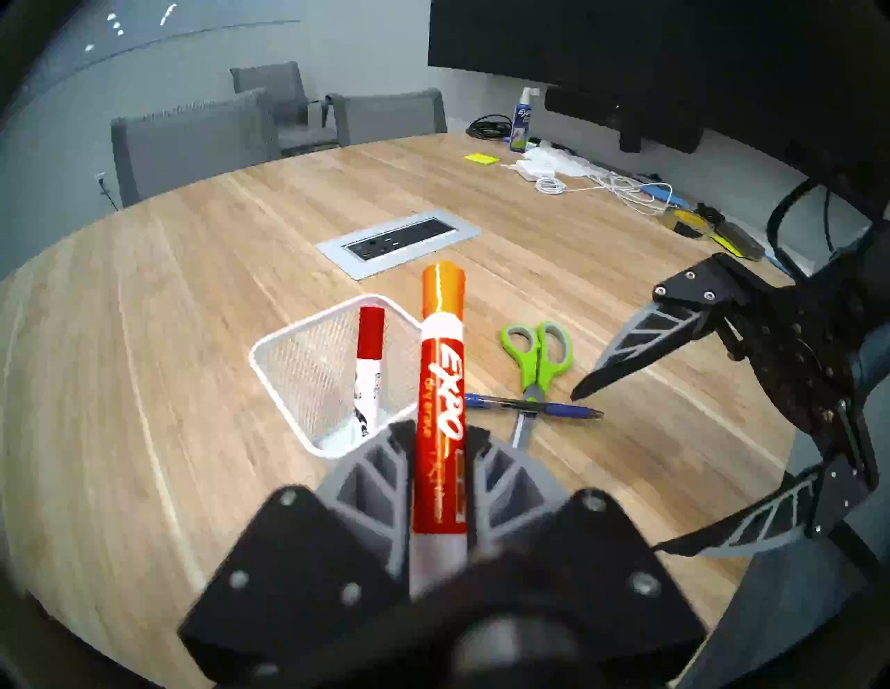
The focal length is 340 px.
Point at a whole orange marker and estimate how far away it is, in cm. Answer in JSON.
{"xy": [437, 556], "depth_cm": 9.2}
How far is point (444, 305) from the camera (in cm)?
12.8
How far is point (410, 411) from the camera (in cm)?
16.6
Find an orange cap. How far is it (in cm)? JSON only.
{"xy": [443, 278], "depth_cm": 13.5}
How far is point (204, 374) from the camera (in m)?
0.306
